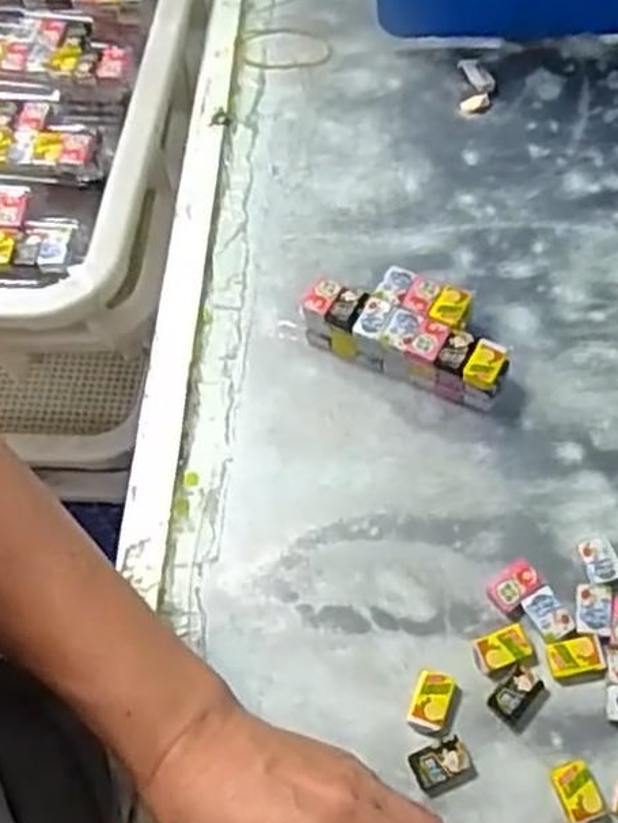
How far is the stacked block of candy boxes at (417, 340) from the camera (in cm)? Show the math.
Edge pixels: (306, 290), (509, 371)
True size ≈ 12.4 cm
Size in pixels = √((509 − 306)² + (371 − 290)²) = 219 px
Focal length ≈ 870 px
Depth = focal length × true size ÷ size in pixels = 870 × 12.4 ÷ 219 = 49.3 cm
